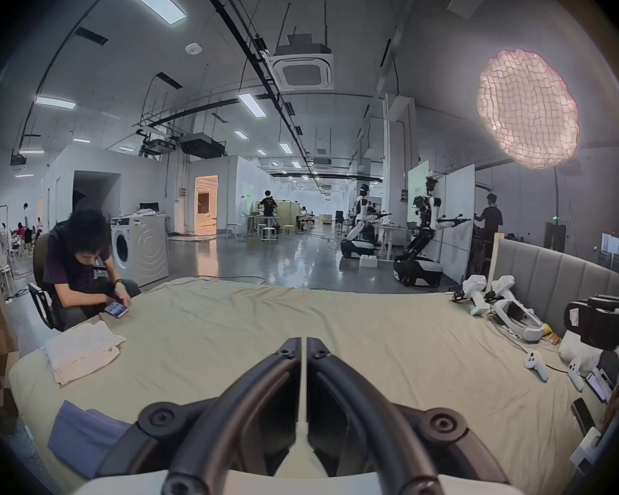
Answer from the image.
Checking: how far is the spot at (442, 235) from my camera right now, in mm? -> 3037
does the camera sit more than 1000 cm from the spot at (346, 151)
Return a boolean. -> False
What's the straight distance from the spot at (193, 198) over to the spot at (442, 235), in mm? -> 7672
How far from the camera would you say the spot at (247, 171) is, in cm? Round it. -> 684
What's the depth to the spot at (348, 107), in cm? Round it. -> 565
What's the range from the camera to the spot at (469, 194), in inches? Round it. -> 85
